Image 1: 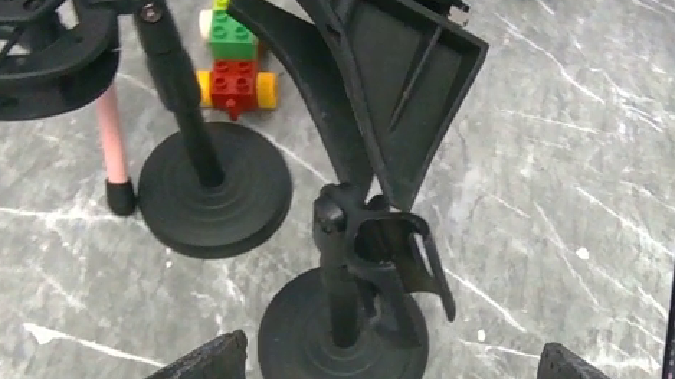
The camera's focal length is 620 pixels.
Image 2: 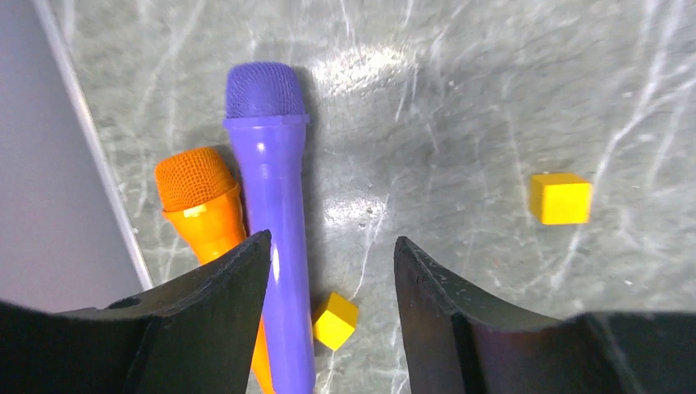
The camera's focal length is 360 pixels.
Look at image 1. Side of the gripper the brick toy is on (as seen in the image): left
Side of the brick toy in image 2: right.
